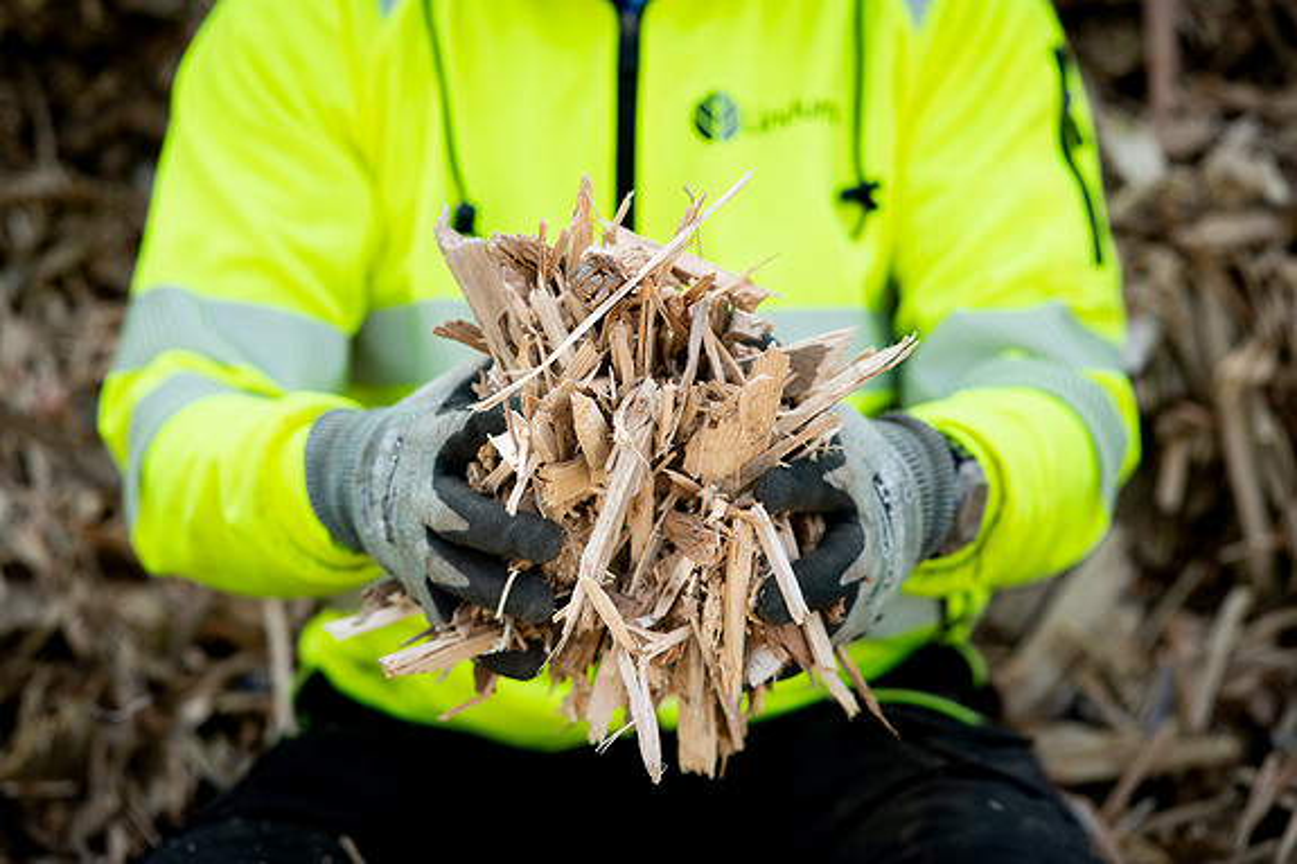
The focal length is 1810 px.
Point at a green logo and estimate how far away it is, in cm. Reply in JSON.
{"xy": [759, 118], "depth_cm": 122.9}
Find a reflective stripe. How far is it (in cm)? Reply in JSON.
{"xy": [235, 337], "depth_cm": 120.7}
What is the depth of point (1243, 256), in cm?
168.2
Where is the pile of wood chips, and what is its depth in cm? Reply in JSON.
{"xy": [646, 477], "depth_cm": 96.4}
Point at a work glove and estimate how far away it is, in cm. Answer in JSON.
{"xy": [431, 508], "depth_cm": 100.4}
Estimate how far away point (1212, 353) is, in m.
1.639
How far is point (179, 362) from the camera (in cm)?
119.3
